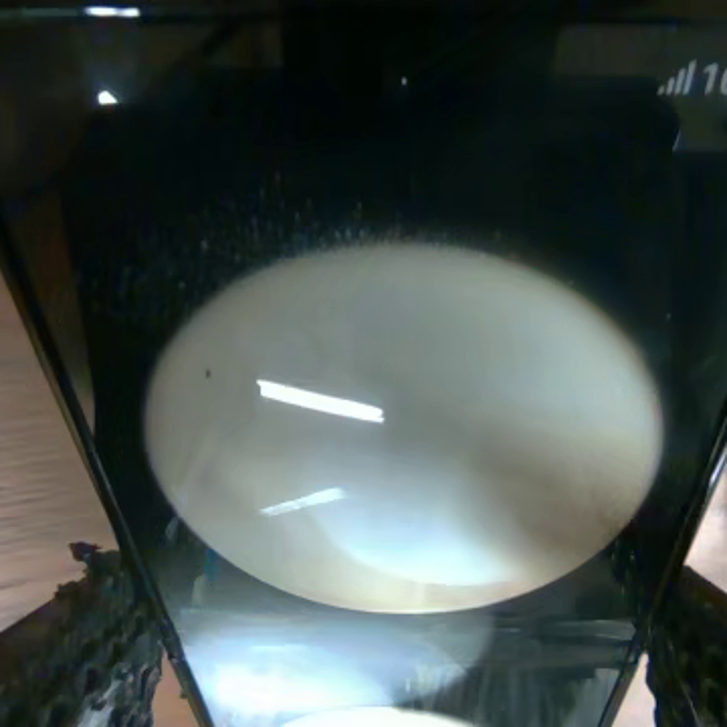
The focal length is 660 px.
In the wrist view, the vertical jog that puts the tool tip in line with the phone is 5.5 centimetres up.
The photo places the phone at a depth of 6.4 centimetres.
